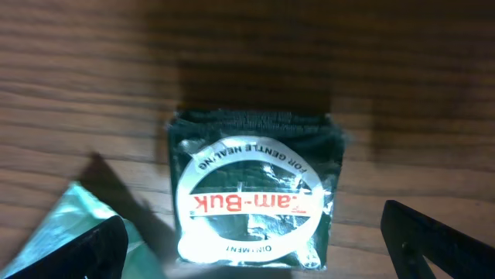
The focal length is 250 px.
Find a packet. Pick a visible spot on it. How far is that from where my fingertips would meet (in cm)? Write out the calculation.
Where the fingertips would meet: at (244, 230), depth ≈ 9.5 cm
Packet: at (257, 160), depth ≈ 9.2 cm
Forward = object depth − fingertip depth = 9.2 − 9.5 = -0.3 cm
Right of the fingertips ≈ 0.5 cm
Down from the fingertips ≈ -2.7 cm
Total distance = √(forward² + right² + down²) = √((-0.3)² + 0.5² + (-2.7)²) = 2.8 cm
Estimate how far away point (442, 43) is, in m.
0.099
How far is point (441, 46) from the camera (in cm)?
10.0
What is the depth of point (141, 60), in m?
0.105
